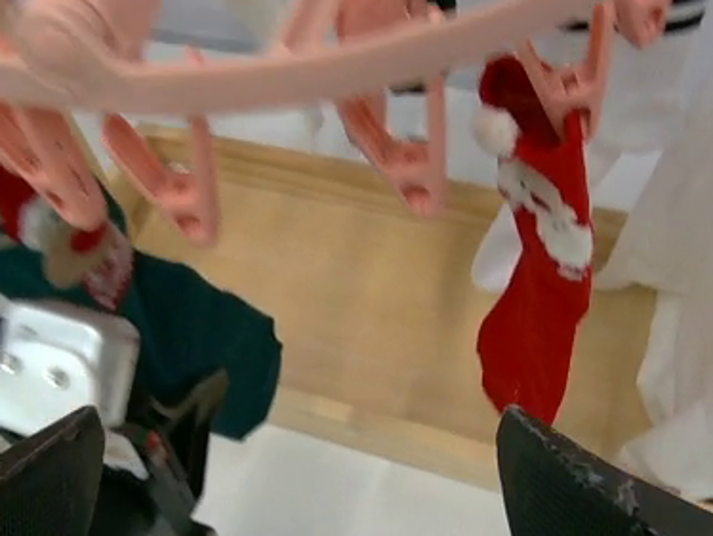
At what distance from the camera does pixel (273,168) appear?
approximately 27.4 in

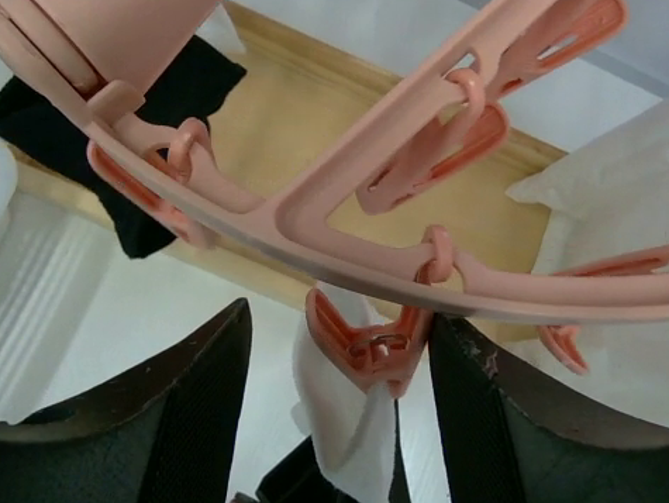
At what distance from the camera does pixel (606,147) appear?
approximately 16.9 in

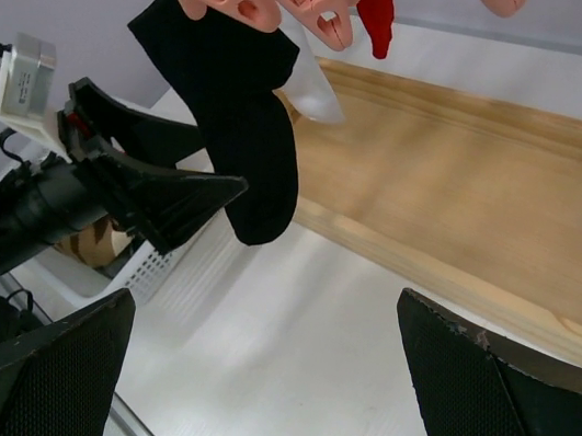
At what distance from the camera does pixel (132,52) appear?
approximately 32.0 in

